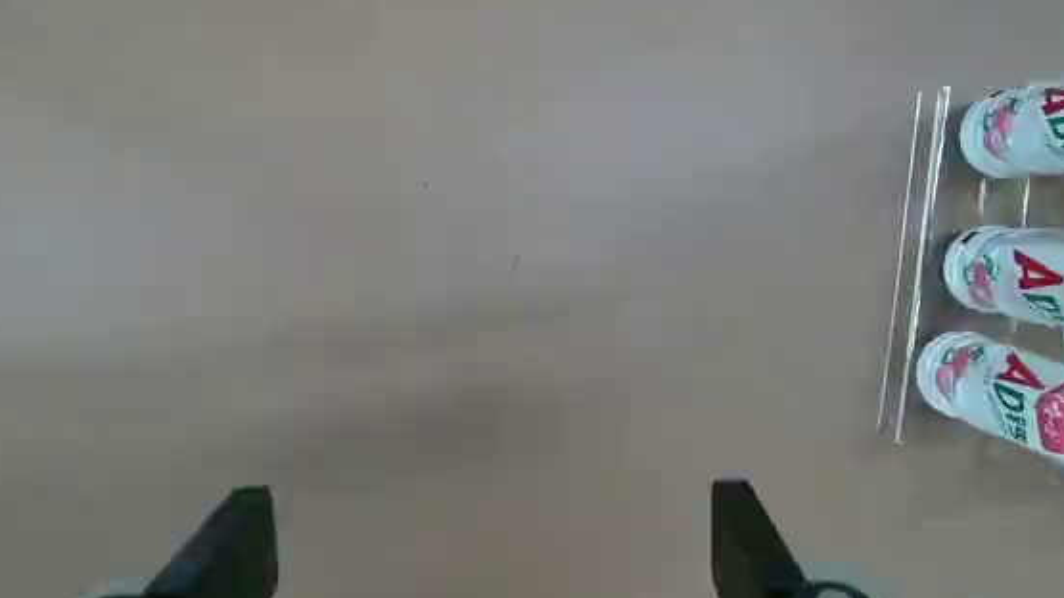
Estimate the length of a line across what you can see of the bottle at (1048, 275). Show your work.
Actual size ≈ 7.1 cm
Opposite edges: (1043, 325), (1053, 228)
Size in pixels = √((1053 - 1043)² + (325 - 228)²) = 98 px
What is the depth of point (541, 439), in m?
0.62
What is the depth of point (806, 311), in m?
0.61
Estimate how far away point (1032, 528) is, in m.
0.61
